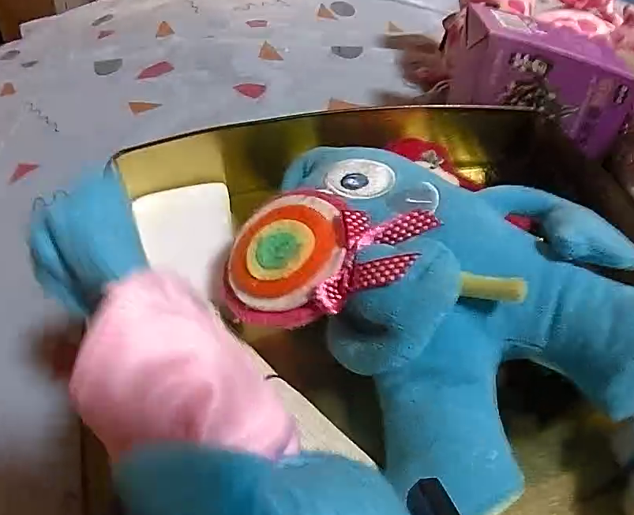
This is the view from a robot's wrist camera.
<question>Is the distance from the camera to pixel (395, 462) smaller than the distance from the camera to pixel (585, 176)?
[A] Yes [B] No</question>
<answer>A</answer>
<question>What's the z-distance of pixel (527, 379) from the camera?
[A] 20.6cm [B] 40.6cm [C] 10.5cm</question>
<answer>A</answer>
<question>Estimate how far from the lens pixel (352, 360) is.
[A] 9.5cm [B] 17.1cm [C] 5.3cm [D] 2.9cm</question>
<answer>B</answer>
<question>From pixel (585, 176), how far is pixel (395, 462)?
[A] 6.2cm [B] 20.7cm [C] 11.3cm [D] 38.0cm</question>
<answer>B</answer>
<question>Distance from pixel (352, 360) to pixel (527, 379)?
[A] 9.5cm [B] 19.1cm [C] 4.7cm</question>
<answer>A</answer>
<question>Tell me the distance between pixel (396, 146) and pixel (412, 303).
[A] 13.9cm [B] 48.9cm [C] 26.0cm</question>
<answer>A</answer>
<question>Pixel (396, 146) and pixel (589, 261): which one is nearer to the camera?
[A] pixel (589, 261) [B] pixel (396, 146)</question>
<answer>A</answer>
